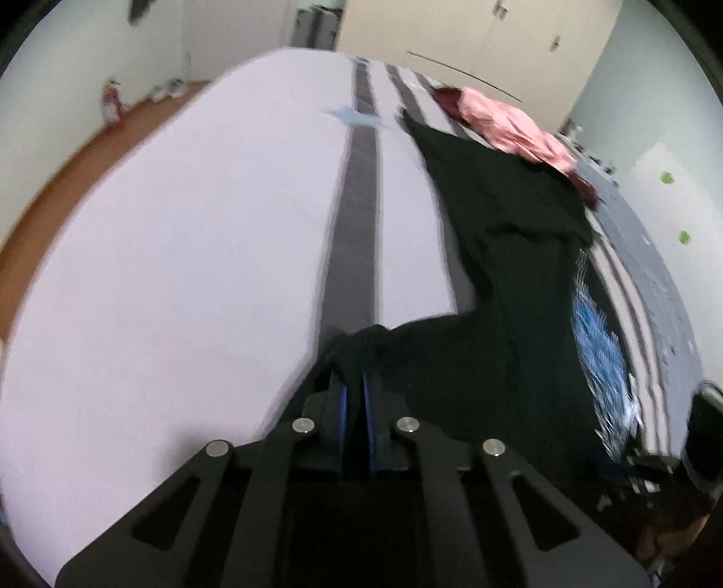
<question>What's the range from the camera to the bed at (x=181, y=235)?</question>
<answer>The camera is 19.6 centimetres from the bed at (x=181, y=235).</answer>
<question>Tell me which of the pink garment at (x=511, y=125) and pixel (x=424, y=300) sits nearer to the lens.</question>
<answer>pixel (x=424, y=300)</answer>
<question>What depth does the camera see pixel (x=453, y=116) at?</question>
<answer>50.7 centimetres.</answer>
